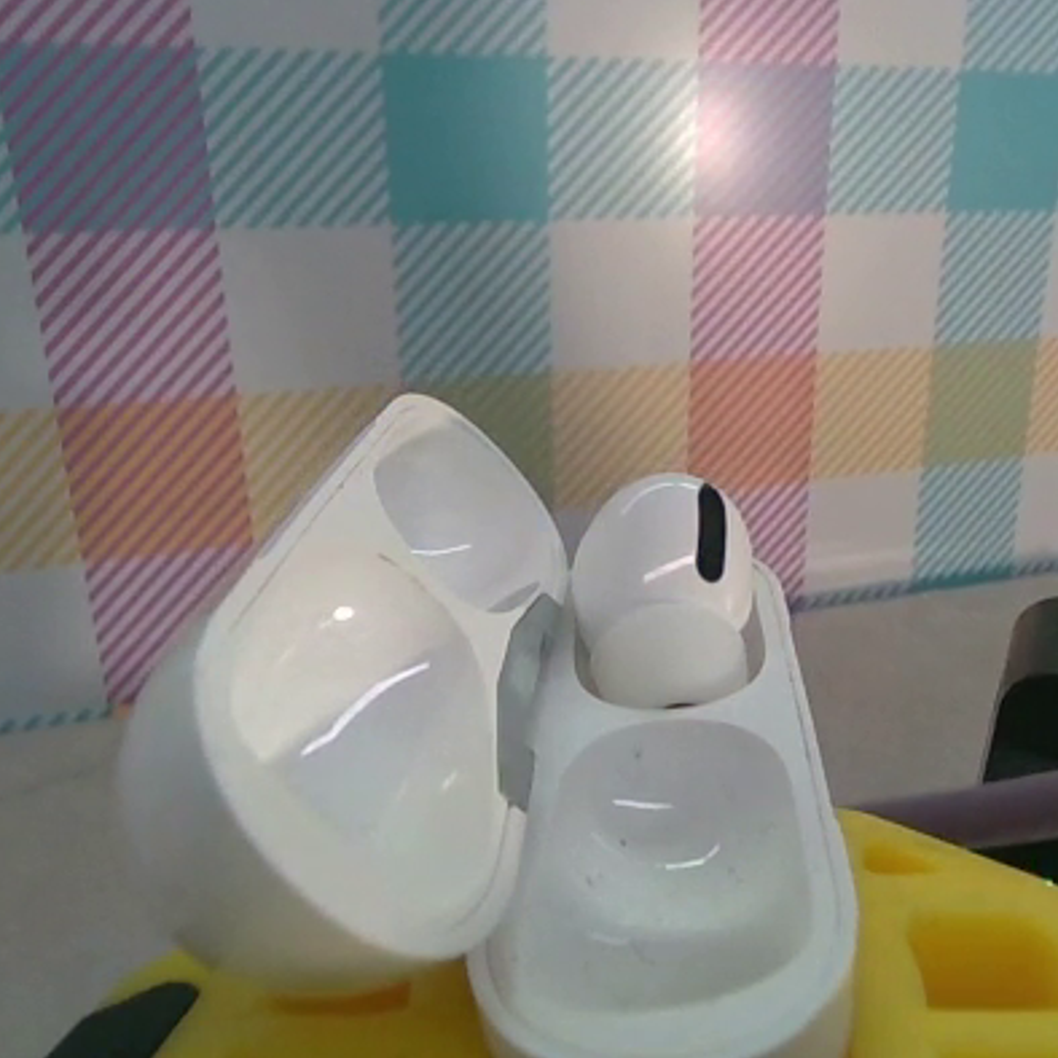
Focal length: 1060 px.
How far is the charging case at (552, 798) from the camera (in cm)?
5.8
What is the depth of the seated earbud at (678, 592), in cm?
8.4
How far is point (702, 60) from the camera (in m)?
0.599
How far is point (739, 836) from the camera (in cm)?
6.6
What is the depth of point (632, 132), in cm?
59.8
